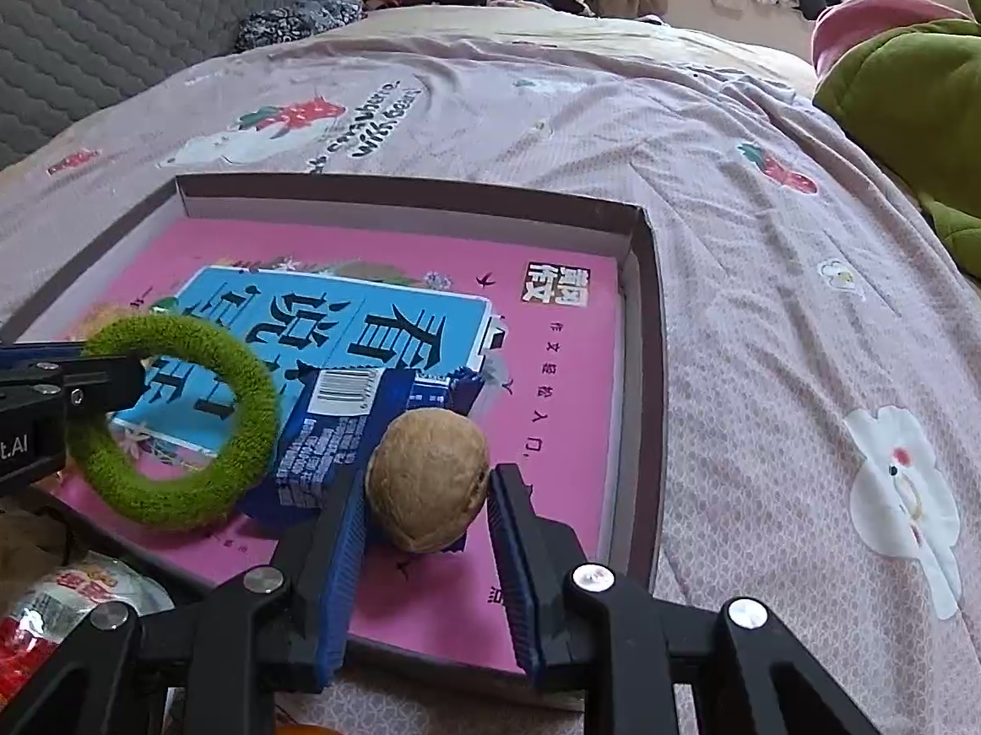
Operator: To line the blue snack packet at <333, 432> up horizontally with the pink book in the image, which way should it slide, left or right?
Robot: Right
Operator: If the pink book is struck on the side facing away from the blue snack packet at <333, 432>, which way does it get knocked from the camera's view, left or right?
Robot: Left
